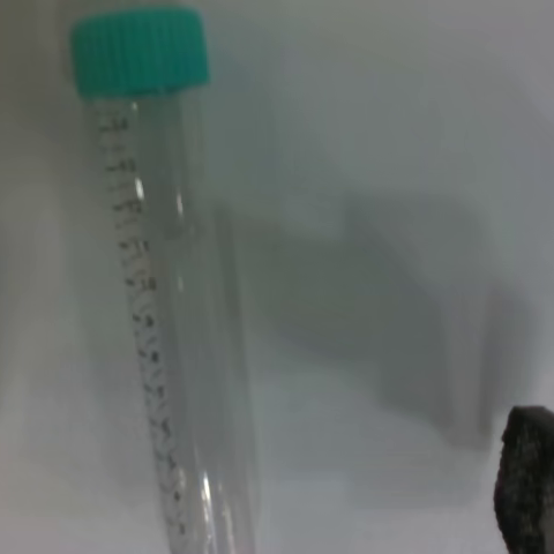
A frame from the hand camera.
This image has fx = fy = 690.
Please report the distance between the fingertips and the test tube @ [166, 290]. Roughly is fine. The Euclidean distance from the gripper fingertips to the test tube @ [166, 290] is 0.04 m.
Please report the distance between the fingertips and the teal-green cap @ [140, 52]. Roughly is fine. The Euclidean distance from the gripper fingertips to the teal-green cap @ [140, 52] is 0.07 m.
